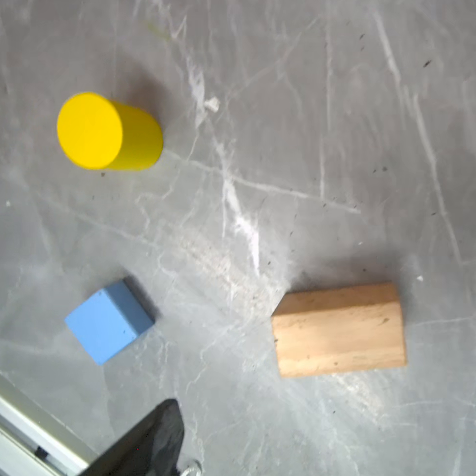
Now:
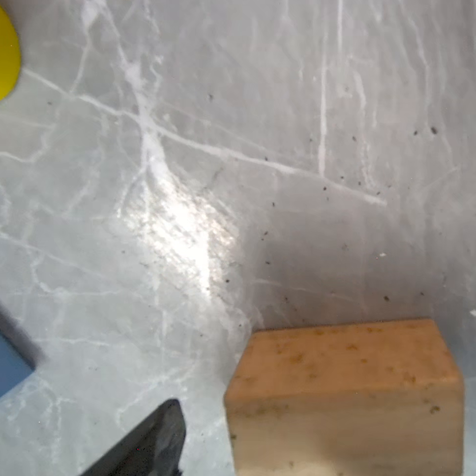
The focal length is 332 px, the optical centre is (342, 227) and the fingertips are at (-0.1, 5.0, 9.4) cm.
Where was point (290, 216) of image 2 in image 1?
[305, 222]
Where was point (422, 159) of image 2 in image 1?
[379, 186]
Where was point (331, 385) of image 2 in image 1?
[328, 309]
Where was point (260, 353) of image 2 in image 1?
[289, 301]
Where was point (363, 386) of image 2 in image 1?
[346, 308]
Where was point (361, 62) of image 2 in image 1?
[341, 135]
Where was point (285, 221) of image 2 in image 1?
[302, 225]
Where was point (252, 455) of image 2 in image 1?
[286, 352]
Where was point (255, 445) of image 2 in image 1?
[288, 345]
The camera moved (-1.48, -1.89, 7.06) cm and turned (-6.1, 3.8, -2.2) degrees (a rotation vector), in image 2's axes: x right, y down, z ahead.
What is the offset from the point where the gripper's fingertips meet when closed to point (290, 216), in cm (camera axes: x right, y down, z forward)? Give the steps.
In image 1: (305, 222)
Lens distortion: small
With the camera's turn undone = (305, 222) rotated by (6.1, -3.8, 2.2) degrees = (283, 184)
Parallax in y = 184 − 216 = -32 px
Pixels from centre = 184 − 227 = -43 px
Depth = (focal length × move down − pixels from centre × move ahead) / parallax = (332 × (-1.89) − (-43) × 7.06) / (-32) = (-627.48 − (-303.58)) / (-32) = -323.9 / (-32) = 10.1 cm
Right of the camera = (x − centre x) × depth / focal length = (290 − 342) × 10.1 / 332 = -1.6 cm
Down from the camera = (y − centre y) × depth / focal length = (216 − 227) × 10.1 / 332 = -0.3 cm
Offset = (right, down, depth) − fingertips = (-1.6, -0.3, 10.1) − (-0.1, 5.0, 9.4) = (-1.5, -5.3, 0.7) cm
Would the fingertips close on that exact spot? no
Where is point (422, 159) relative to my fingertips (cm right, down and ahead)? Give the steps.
In image 1: (379, 186)
Lens distortion: small
With the camera's turn undone = (379, 186) rotated by (6.1, -3.8, 2.2) degrees = (360, 151)
Parallax in x = 360 − 422 = -62 px
Pixels from centre = 360 − 342 = 18 px
Depth = (focal length × move right − pixels from centre × move ahead) / parallax = (332 × (-1.48) − 18 × 7.06) / (-62) = (-491.36 − 127.08) / (-62) = -618.44 / (-62) = 10.0 cm
Right of the camera = (x − centre x) × depth / focal length = (422 − 342) × 10.0 / 332 = 2.4 cm
Down from the camera = (y − centre y) × depth / focal length = (159 − 227) × 10.0 / 332 = -2.0 cm
Offset = (right, down, depth) − fingertips = (2.4, -2.0, 10.0) − (-0.1, 5.0, 9.4) = (2.5, -7.0, 0.6) cm
Would the fingertips close on that exact spot? no
